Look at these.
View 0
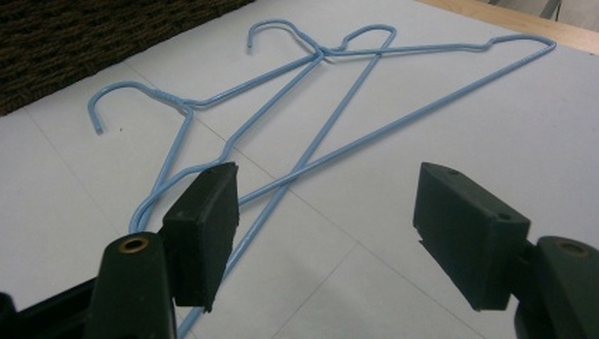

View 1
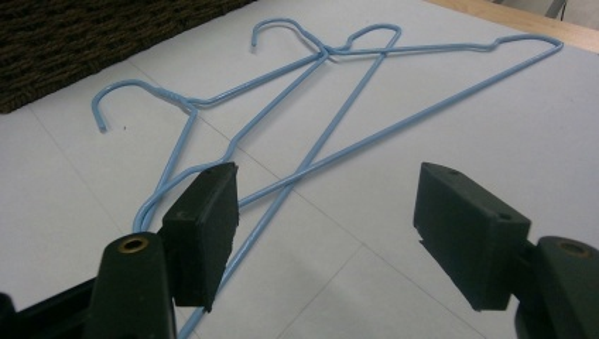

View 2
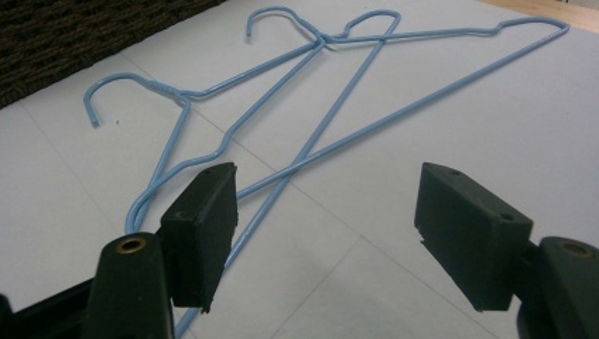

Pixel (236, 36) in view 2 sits 30.2 centimeters from the camera.
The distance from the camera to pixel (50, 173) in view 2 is 20.7 centimeters.
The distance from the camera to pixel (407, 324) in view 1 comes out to 14.5 centimeters.
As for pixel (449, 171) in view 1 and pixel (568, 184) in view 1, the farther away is pixel (568, 184) in view 1.
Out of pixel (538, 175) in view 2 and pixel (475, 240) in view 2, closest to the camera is pixel (475, 240) in view 2.
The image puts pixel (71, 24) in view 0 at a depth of 25.9 centimeters.
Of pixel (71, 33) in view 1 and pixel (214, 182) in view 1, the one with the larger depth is pixel (71, 33) in view 1.
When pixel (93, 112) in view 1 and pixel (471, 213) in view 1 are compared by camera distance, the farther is pixel (93, 112) in view 1.
